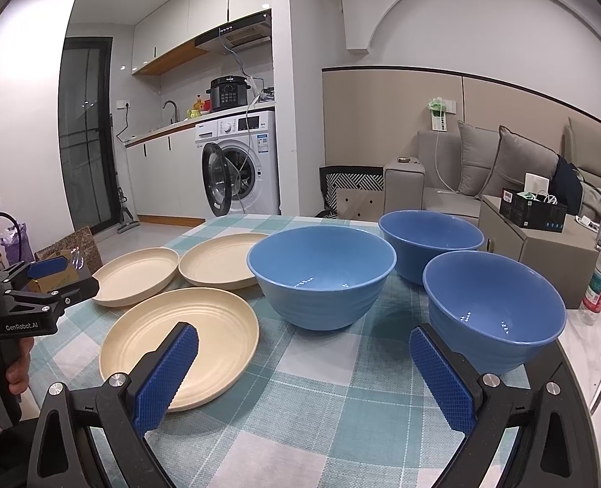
If you stretched a string from the spot at pixel [389, 284] straight to the spot at pixel [268, 459], how long would it be, in metres?
=> 0.30
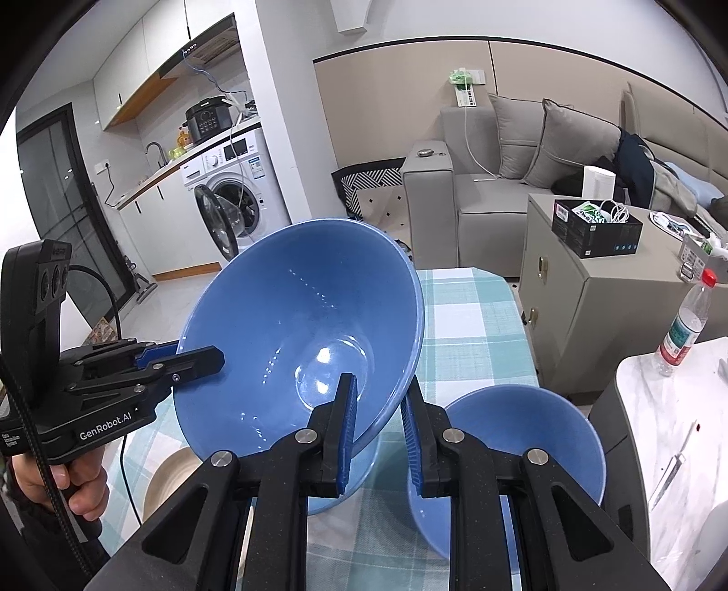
If you stretched a string from the spot at pixel [302, 490] straight to the spot at pixel [301, 278], how long would it be, in metres?
=> 0.17
